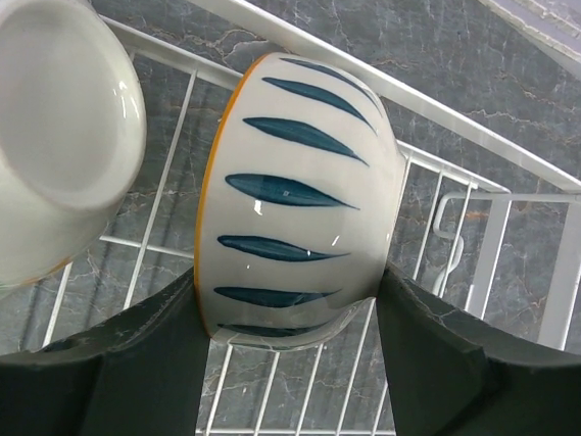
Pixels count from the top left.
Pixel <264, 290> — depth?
114mm.

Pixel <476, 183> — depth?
261mm.

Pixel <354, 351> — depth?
284mm.

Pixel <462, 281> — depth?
326mm.

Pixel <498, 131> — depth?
335mm.

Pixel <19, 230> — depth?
99mm.

